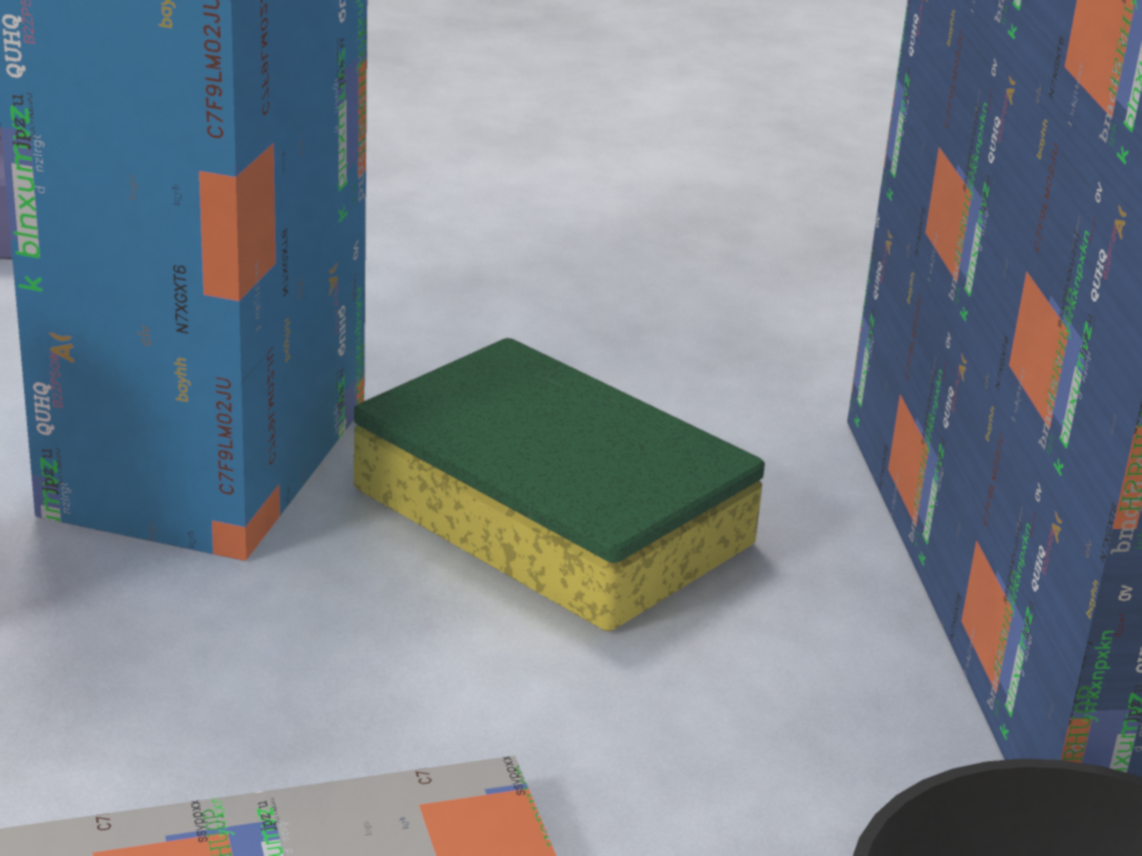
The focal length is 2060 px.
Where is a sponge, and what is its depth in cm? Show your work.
Pixel: (558, 479)
Edge pixels: (375, 396), (721, 562)
Size in pixels = sqrt((721 - 375)^2 + (562 - 396)^2) = 384 px
True size: about 11.2 cm
Depth = focal length * true size / size in pixels = 2060 * 11.2 / 384 = 60.1 cm
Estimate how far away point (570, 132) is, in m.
0.864
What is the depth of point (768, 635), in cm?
55.8
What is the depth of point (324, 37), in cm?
55.9
